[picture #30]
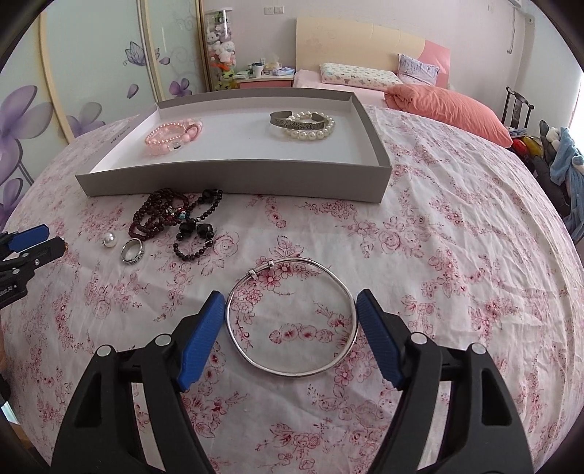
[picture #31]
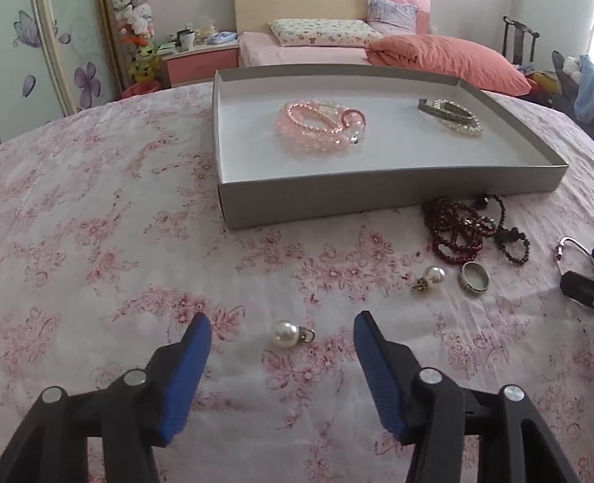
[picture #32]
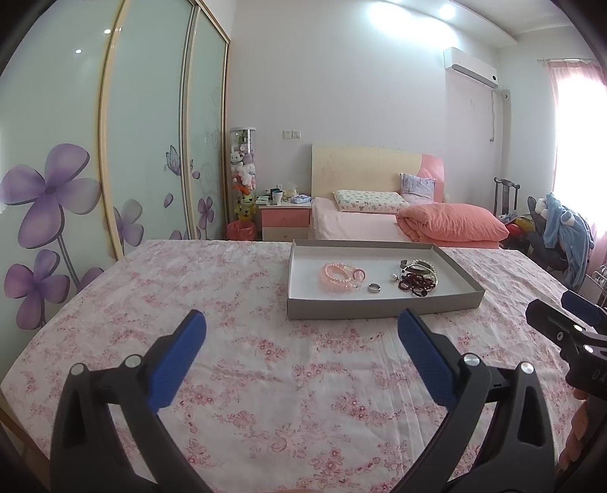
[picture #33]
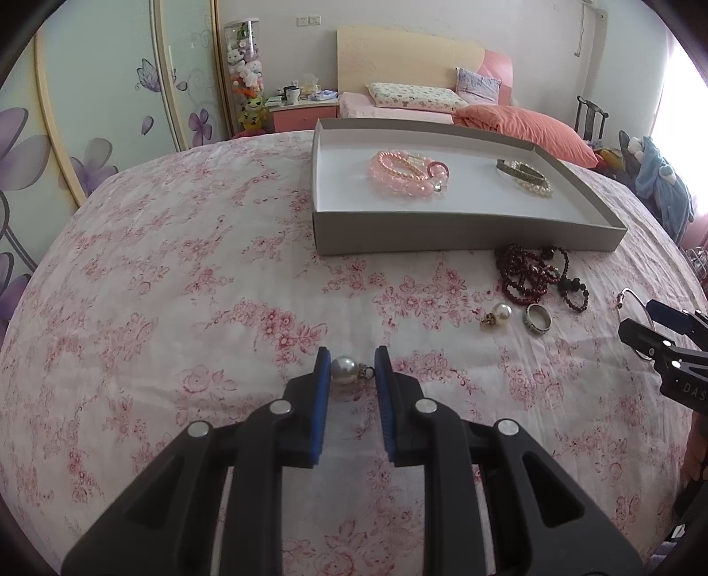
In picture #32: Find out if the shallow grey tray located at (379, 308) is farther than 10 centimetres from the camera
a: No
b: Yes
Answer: b
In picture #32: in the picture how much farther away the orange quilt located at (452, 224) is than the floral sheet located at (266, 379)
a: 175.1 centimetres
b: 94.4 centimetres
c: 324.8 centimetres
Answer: b
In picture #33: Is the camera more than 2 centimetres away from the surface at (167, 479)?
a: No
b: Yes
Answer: b
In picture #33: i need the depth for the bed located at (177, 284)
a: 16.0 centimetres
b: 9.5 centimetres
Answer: a
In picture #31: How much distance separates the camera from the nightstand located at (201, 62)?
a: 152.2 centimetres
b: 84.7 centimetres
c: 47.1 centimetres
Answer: a
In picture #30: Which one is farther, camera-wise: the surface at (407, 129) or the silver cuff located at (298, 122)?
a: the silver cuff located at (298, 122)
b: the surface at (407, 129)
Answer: b
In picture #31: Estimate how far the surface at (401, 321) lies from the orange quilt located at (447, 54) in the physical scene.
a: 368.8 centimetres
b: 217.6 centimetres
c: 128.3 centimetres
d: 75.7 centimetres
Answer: c
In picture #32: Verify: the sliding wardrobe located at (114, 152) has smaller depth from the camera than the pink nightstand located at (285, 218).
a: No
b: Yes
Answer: b
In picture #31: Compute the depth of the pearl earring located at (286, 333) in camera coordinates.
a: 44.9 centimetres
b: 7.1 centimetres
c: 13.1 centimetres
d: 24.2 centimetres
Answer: c
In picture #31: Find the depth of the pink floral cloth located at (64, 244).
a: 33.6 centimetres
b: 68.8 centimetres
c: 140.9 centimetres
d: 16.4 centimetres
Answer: d
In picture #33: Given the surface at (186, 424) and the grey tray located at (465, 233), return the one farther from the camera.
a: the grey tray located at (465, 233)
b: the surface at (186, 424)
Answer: a
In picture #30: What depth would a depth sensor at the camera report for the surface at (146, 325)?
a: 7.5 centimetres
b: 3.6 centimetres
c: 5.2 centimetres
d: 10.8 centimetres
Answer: d
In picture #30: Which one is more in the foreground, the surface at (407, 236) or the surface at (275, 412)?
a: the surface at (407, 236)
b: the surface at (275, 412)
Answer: b
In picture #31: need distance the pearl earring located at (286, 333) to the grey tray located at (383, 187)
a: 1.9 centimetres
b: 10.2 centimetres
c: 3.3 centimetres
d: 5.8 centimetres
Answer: b
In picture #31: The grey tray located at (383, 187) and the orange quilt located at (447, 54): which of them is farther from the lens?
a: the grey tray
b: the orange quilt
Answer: b
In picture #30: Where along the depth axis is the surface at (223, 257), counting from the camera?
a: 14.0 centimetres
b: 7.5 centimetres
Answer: a
